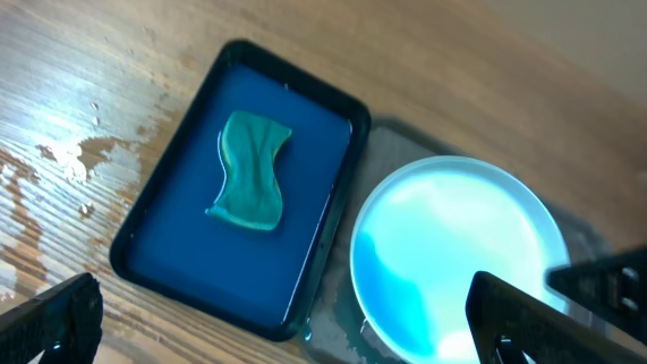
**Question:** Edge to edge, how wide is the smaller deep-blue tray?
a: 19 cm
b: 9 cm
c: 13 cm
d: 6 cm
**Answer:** a: 19 cm

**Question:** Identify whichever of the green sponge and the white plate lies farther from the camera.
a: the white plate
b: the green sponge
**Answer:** b: the green sponge

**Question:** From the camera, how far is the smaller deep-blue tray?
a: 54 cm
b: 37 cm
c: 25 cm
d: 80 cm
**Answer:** b: 37 cm

